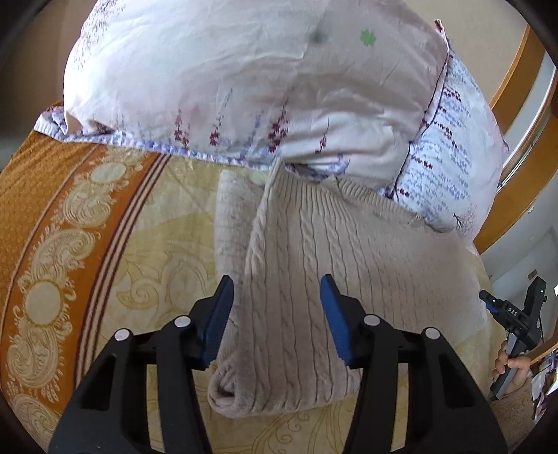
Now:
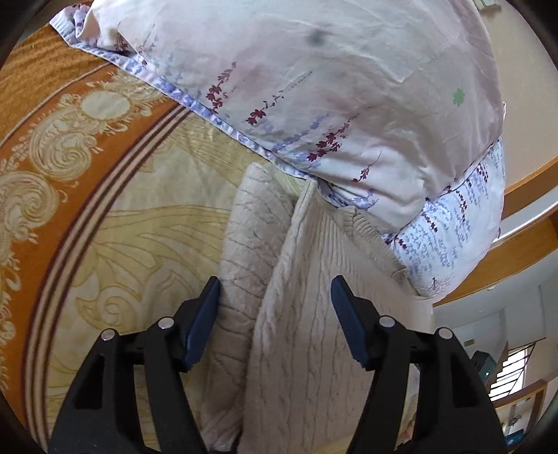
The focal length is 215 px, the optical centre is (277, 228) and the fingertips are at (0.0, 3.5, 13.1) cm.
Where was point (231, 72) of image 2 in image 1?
[181, 116]
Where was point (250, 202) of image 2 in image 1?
[225, 197]
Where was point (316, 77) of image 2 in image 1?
[237, 90]
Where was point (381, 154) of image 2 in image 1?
[329, 120]
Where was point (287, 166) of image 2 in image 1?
[260, 165]
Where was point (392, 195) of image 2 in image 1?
[361, 150]
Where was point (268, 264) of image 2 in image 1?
[248, 235]
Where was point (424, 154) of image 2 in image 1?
[373, 102]
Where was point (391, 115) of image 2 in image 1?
[313, 86]
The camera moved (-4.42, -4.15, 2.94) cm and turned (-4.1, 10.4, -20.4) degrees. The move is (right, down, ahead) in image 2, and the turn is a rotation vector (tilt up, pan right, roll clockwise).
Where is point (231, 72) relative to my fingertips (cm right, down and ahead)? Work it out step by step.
In image 1: (181, 116)
Lens distortion: too large to triangulate
Estimated depth ≈ 11.9 cm
Right of the camera ≈ -3.2 cm
Down from the camera ≈ -10.9 cm
Offset = (right, down, depth) − fingertips = (-3.2, -10.9, 11.9) − (0.0, 3.5, 13.1) = (-3.2, -14.4, -1.2) cm
Would the fingertips close on that exact spot? no
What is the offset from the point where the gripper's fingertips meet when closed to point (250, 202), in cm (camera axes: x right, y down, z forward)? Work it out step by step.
In image 1: (225, 197)
Lens distortion: small
Corrected for the turn = (225, 197) rotated by (4.1, -10.4, 20.4) degrees = (199, 154)
Shift in x = 199 − 250 = -51 px
Pixels from centre = 199 − 277 = -78 px
Depth = (focal length × move right − pixels from centre × move ahead) / shift = (215 × (-4.42) − (-78) × 2.94) / (-51) = (-950.3 − (-229.32)) / (-51) = -720.98 / (-51) = 14.1 cm
Right of the camera = (x − centre x) × depth / focal length = (250 − 277) × 14.1 / 215 = -1.8 cm
Down from the camera = (y − centre y) × depth / focal length = (202 − 228) × 14.1 / 215 = -1.7 cm
Offset = (right, down, depth) − fingertips = (-1.8, -1.7, 14.1) − (0.0, 3.5, 13.1) = (-1.8, -5.2, 1.0) cm
Would the fingertips close on that exact spot? no
